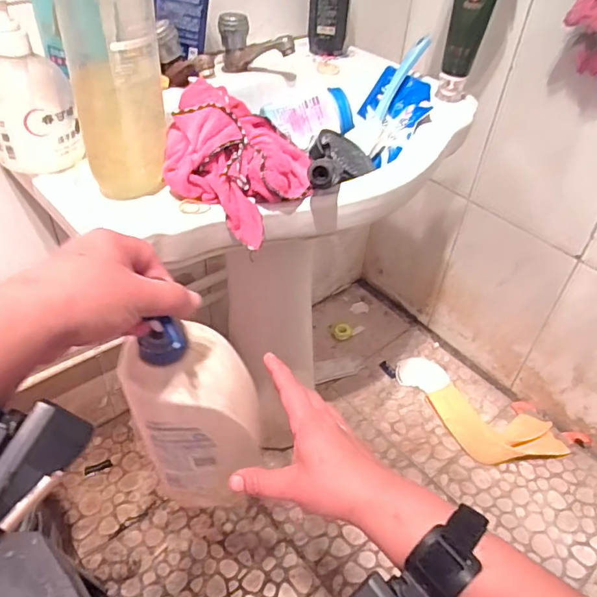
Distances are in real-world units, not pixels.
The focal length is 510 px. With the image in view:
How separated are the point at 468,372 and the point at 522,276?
0.317 metres

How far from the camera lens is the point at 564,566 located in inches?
38.48

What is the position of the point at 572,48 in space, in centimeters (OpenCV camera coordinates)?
(41.9, -38.3, 78.9)

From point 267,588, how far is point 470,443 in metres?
0.516

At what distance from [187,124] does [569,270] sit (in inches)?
31.88

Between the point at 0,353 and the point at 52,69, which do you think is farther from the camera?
the point at 52,69

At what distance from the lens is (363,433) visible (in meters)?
1.141

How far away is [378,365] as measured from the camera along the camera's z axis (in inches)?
50.44

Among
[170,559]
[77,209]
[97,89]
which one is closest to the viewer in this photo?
[97,89]

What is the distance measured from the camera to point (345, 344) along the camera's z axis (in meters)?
1.325

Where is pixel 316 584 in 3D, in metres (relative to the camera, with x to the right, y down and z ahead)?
(0.033, 0.504, 0.906)

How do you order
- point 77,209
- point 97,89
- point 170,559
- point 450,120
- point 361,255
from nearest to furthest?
point 97,89 → point 77,209 → point 450,120 → point 170,559 → point 361,255

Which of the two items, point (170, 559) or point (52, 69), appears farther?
point (170, 559)

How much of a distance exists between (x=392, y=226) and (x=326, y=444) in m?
1.019

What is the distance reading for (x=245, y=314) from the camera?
0.888m

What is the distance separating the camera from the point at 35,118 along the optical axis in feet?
1.603

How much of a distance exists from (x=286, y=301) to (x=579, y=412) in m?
0.731

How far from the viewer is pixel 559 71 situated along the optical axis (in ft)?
2.730

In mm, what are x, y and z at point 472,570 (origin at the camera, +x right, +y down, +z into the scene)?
(104, 162, 307)

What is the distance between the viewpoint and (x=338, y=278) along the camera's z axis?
1447 mm

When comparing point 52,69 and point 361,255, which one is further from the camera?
point 361,255

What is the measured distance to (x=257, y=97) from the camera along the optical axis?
765mm

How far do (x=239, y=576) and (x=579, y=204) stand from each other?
89.5cm
